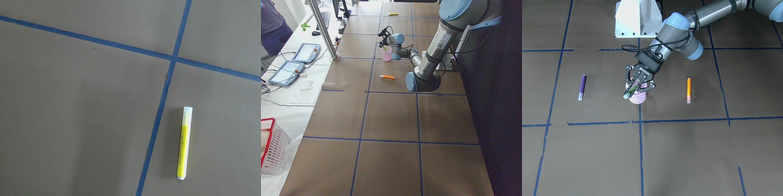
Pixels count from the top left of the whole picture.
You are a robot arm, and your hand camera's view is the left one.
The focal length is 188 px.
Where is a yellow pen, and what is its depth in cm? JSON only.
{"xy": [184, 143], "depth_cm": 35.0}
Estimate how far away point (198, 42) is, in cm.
36.8
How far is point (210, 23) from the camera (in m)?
0.368
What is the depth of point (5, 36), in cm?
39.7
